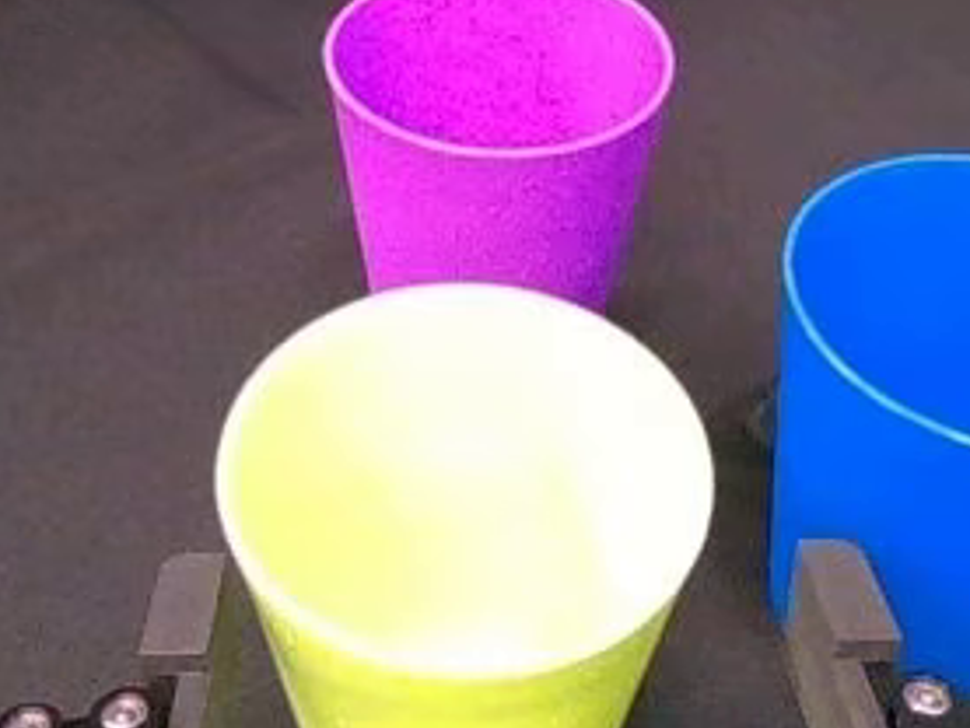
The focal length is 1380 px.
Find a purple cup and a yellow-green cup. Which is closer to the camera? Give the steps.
Purple cup: at (499, 85), depth ≈ 29.4 cm
Yellow-green cup: at (460, 470), depth ≈ 21.0 cm
Compare the depths: 21.0 < 29.4
Answer: yellow-green cup
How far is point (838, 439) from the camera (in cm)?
20.0
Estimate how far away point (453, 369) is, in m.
0.20
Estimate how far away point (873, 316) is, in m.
0.24
